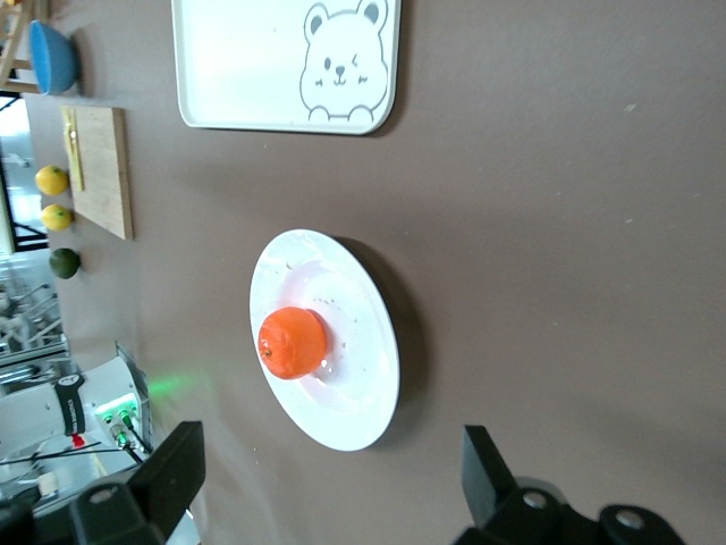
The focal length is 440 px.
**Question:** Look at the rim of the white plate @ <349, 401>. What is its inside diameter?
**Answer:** approx. 21.5 centimetres

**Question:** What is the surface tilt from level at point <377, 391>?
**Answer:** approx. 24°

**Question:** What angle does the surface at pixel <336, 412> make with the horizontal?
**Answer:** approx. 24°

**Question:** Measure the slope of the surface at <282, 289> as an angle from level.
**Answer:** approx. 27°

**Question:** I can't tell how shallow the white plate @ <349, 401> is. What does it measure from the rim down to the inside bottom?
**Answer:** approx. 2.7 centimetres

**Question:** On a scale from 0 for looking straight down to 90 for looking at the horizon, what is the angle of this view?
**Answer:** approx. 46°

